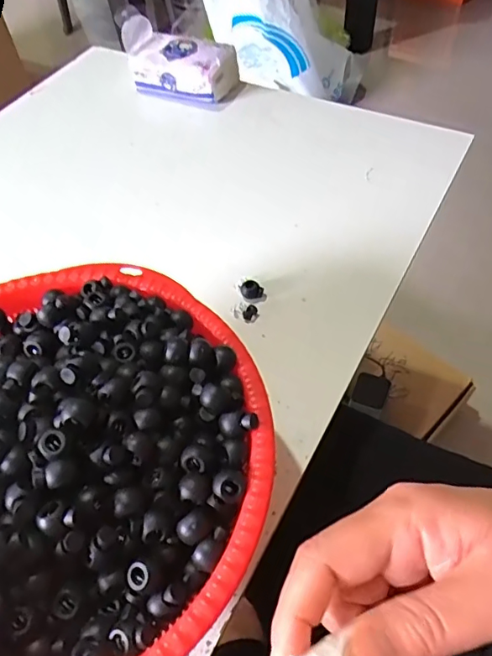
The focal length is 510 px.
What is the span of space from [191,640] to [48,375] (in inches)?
5.39

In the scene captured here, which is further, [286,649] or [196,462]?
[196,462]

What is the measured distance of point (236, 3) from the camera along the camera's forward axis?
1.15 m

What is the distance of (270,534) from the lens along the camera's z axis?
1.026ft

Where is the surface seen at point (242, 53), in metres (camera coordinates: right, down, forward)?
(-0.009, -0.658, 1.229)

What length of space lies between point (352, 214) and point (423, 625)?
1.747 feet

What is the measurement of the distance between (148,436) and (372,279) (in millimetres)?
244

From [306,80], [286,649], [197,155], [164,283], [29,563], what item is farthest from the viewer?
[306,80]

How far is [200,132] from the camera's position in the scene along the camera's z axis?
1.981 ft

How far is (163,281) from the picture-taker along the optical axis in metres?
0.32

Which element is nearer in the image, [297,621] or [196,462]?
[297,621]

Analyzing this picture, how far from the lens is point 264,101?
55.2cm

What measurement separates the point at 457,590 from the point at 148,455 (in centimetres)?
14.0

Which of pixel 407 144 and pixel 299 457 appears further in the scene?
pixel 407 144

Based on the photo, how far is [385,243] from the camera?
2.137 ft

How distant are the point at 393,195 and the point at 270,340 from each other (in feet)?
0.96

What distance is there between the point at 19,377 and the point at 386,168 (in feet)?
1.49

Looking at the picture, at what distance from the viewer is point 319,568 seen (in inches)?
6.98

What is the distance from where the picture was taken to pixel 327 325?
0.40 meters

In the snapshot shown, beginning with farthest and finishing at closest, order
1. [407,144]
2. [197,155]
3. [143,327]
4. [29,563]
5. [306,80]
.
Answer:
[306,80], [197,155], [407,144], [143,327], [29,563]

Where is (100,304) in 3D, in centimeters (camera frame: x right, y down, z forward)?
(-8.4, -1.3, 29.5)

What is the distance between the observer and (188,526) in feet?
0.76

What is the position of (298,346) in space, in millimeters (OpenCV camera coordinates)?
(40, 14, 395)
